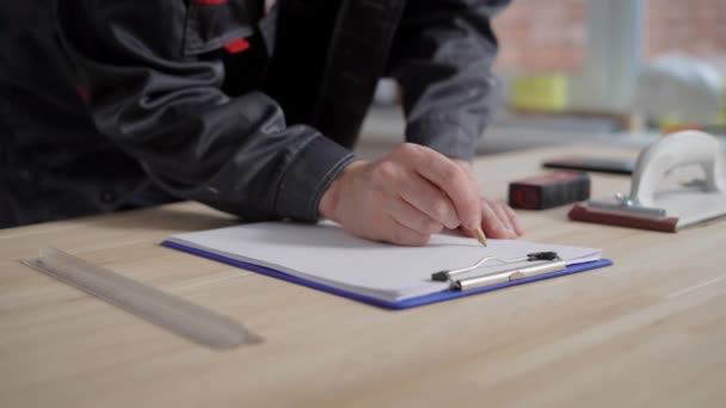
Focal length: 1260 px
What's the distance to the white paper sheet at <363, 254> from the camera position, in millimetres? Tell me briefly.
About 1103 mm from the camera.
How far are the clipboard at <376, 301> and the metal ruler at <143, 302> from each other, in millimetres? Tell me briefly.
180 mm
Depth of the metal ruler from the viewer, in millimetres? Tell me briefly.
977 mm from the camera.
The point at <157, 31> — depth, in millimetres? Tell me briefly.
Maybe 1251 mm.
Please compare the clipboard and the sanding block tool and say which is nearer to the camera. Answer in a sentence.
The clipboard is closest.
